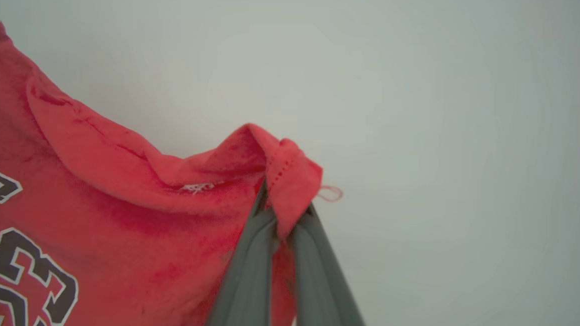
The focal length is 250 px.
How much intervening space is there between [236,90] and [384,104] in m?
0.193

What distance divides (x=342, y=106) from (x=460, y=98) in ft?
0.471

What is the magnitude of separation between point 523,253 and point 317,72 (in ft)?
1.169

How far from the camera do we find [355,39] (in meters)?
0.310

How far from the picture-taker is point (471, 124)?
308 mm

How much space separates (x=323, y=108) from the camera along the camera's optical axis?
1.042 ft

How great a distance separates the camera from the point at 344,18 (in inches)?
12.10

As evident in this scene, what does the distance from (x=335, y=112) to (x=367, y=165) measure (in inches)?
3.18

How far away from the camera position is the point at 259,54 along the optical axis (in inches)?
12.58

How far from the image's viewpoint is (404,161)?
0.316 meters

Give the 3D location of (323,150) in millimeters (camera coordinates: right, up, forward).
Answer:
(42, 17, 319)

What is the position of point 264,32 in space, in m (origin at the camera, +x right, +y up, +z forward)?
(-0.034, 0.171, 0.316)

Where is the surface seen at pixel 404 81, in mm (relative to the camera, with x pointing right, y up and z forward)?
(142, 103, 309)

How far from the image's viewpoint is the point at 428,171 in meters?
0.315

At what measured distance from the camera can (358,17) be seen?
1.003 feet

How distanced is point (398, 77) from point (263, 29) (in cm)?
18.2

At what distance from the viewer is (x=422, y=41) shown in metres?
0.302

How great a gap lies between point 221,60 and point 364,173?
0.796 ft
